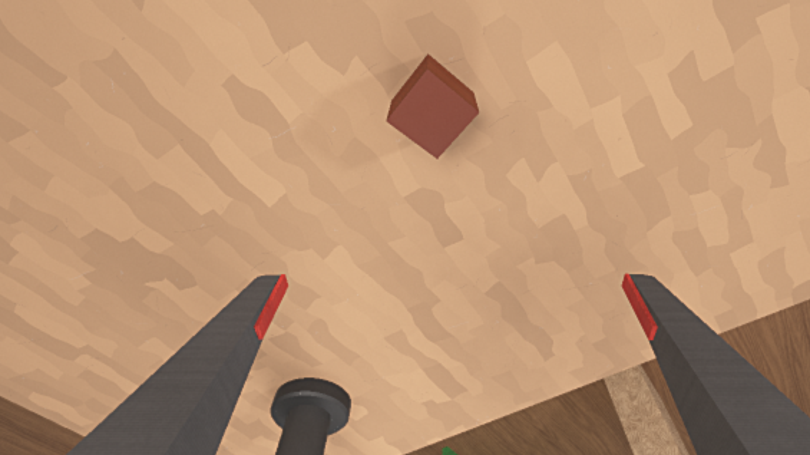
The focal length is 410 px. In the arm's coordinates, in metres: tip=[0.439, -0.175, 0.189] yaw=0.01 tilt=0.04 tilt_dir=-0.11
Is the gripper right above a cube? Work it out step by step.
Cube: at (432, 108)
Spot straight below the gripper: (442, 102)
Offset right in the image ≈ -0.006 m
Offset up in the image ≈ -0.003 m
Image right, in the arm's axes = (cos(yaw), sin(yaw)) = (cos(0.01), sin(0.01)) = (1.000, 0.010)
Image up, in the arm's axes = (-sin(yaw), cos(yaw)) = (-0.010, 1.000)
Move = offset right × image right + offset up × image up = -0.006 × (1.000, 0.010) + (-0.003) × (-0.010, 1.000) = (-0.006, -0.003) m
Target = tip + move = (0.439, -0.175) + (-0.006, -0.003) = (0.433, -0.178) m
Length of the move = √((-0.006)² + (-0.003)²) = 0.007 m
Lined up (within 0.02 m)? 0.007 < 0.02, so yes
